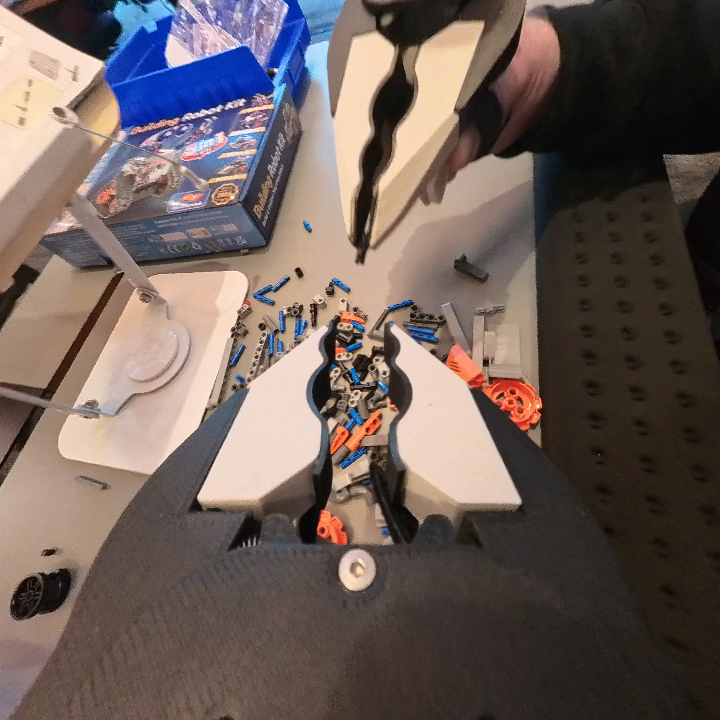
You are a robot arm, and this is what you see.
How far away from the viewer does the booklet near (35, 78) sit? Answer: roughly 20.4 centimetres
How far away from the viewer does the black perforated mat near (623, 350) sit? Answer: roughly 20.4 centimetres
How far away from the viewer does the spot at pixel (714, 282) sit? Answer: roughly 21.5 centimetres
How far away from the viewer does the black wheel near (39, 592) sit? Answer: roughly 23.5 centimetres
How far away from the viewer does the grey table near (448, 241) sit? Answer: roughly 30.2 centimetres
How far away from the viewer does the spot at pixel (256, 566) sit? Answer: roughly 4.9 centimetres
